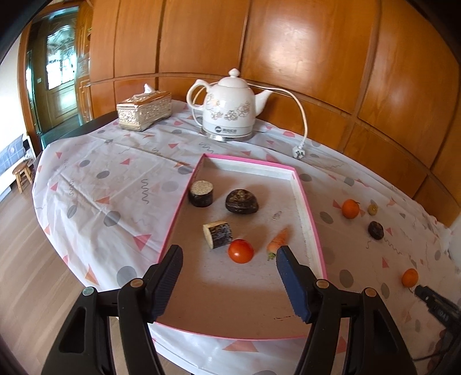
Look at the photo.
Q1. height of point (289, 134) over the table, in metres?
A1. 0.026 m.

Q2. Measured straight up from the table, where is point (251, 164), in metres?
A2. 0.020 m.

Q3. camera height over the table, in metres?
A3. 0.201 m.

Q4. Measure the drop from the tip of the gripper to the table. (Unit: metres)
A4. 0.086 m.

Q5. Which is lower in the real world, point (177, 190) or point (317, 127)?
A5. Point (177, 190).

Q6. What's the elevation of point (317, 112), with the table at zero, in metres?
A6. 0.119 m.

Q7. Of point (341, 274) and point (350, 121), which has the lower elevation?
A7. Point (341, 274).

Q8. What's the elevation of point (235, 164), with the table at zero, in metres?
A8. 0.015 m.

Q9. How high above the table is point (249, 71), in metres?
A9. 0.192 m.

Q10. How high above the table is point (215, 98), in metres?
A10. 0.110 m.

